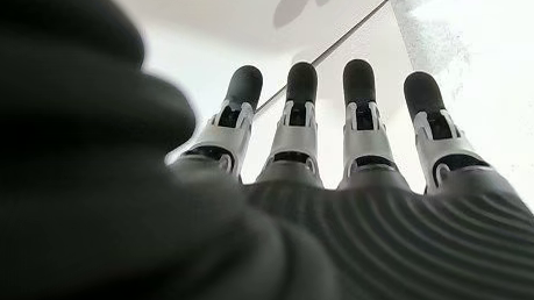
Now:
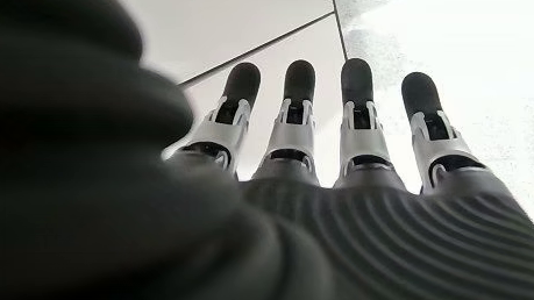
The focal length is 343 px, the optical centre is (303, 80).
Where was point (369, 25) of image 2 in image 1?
[424, 7]
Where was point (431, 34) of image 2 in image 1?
[490, 7]
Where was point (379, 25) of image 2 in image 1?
[433, 5]
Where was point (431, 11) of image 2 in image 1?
out of view
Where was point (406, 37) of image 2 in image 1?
[464, 14]
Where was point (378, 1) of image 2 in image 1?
out of view
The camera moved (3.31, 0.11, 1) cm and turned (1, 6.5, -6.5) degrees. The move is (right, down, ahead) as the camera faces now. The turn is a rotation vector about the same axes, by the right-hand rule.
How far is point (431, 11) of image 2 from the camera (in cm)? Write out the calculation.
Match in image 1: out of view, so can't triangulate
Depth ≈ 55.5 cm
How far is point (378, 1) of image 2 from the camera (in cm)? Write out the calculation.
Match in image 1: out of view, so can't triangulate
Depth ≈ 58.6 cm
